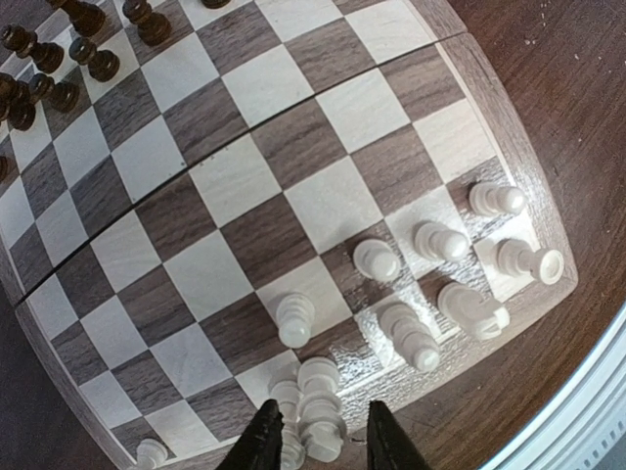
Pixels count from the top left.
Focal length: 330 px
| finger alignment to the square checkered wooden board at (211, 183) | left 0.047 m, up 0.056 m |
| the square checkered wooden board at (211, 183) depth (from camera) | 0.129 m |
